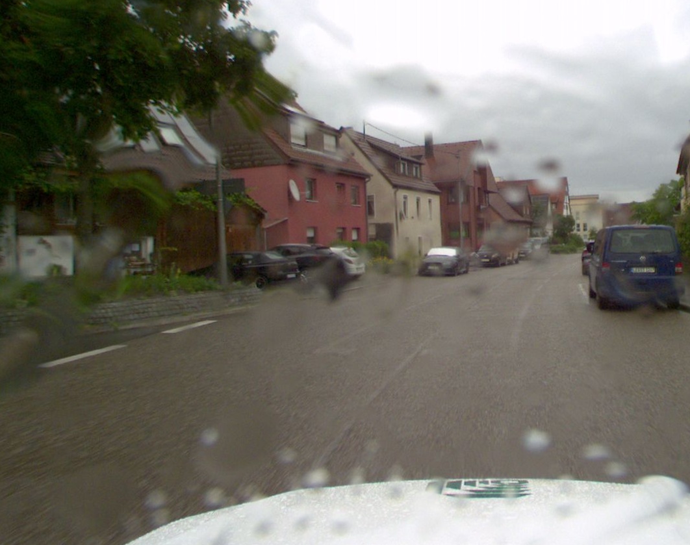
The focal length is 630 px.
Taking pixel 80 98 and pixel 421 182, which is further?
pixel 421 182

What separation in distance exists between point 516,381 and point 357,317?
22.8 feet

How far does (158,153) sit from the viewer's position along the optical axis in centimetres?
2392

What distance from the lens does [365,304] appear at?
55.1 feet

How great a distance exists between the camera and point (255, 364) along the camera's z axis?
8757 millimetres

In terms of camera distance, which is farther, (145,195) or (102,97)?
(145,195)

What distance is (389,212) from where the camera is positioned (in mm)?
40478

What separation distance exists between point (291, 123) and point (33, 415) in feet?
85.5

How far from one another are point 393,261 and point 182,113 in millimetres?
19120

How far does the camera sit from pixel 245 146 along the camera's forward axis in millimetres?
30744

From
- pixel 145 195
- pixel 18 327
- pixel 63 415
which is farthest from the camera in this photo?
pixel 145 195

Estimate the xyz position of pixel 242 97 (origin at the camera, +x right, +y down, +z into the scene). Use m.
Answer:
(-2.29, -4.10, 15.43)

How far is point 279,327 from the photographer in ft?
41.1

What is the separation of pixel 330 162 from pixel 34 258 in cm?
1726

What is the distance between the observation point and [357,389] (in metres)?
7.07

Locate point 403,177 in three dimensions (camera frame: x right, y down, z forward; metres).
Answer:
(4.25, -6.57, 43.65)

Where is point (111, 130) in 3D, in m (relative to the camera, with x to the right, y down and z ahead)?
(-4.87, -3.06, 14.77)

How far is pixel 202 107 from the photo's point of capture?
14841 millimetres

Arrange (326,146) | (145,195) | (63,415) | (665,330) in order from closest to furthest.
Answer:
(63,415) → (665,330) → (145,195) → (326,146)

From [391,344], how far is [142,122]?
31.2 ft

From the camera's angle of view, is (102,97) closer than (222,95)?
Yes

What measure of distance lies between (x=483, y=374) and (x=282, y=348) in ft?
11.6

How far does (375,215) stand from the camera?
153ft
